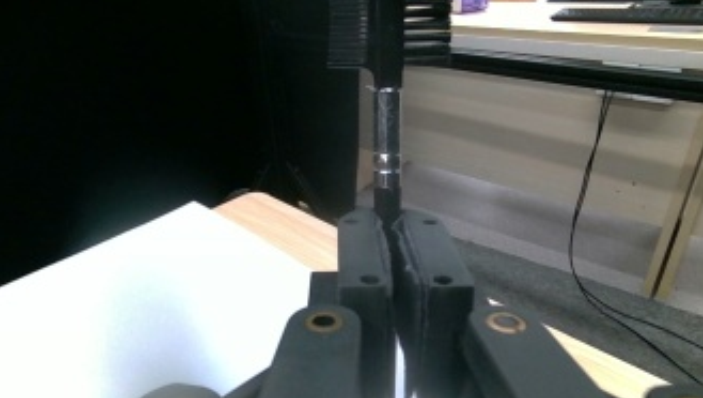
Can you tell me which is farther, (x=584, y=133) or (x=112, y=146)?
(x=584, y=133)

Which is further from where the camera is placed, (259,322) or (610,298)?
(610,298)

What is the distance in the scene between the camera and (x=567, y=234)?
161.5 cm

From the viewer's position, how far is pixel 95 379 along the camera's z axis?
0.380 m

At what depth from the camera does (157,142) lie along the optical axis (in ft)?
3.588

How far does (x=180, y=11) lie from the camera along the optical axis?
108.0cm

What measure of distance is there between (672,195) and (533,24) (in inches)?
23.37

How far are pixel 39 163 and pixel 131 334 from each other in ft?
2.268

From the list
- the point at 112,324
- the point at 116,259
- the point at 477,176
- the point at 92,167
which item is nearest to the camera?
the point at 112,324

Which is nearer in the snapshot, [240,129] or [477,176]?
[240,129]

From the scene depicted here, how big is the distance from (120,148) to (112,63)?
0.183 m

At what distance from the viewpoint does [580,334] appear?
1285mm

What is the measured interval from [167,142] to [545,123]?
1.034 metres

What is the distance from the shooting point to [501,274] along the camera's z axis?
1538 millimetres

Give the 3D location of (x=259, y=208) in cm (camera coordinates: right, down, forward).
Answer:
(-13.3, 1.4, 67.0)

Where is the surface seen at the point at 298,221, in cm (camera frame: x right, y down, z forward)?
(-7.3, 3.1, 63.1)

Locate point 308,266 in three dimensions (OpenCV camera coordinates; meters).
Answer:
(-0.050, 0.078, 0.536)

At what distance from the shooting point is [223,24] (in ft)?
3.898

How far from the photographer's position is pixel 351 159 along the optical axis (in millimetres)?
1428

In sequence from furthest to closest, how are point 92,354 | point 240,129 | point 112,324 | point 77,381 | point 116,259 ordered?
point 240,129
point 116,259
point 112,324
point 92,354
point 77,381

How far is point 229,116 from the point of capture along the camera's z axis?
125.0 centimetres

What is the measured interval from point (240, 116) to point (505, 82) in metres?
0.777

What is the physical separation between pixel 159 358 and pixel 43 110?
755mm
